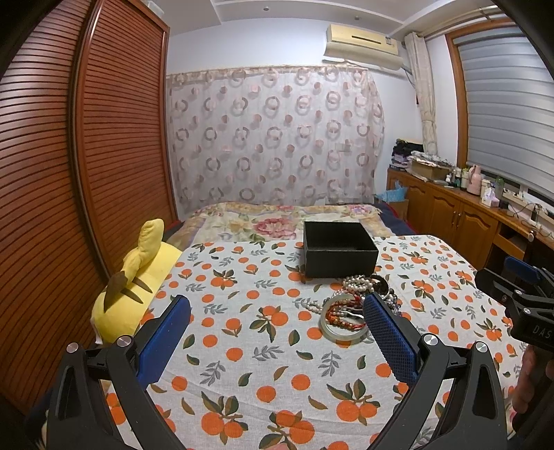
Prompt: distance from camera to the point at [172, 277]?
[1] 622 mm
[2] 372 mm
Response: [2]

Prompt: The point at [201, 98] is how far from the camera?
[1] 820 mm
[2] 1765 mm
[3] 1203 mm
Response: [2]

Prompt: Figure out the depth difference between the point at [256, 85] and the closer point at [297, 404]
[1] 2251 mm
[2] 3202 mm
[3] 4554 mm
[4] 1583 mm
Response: [4]

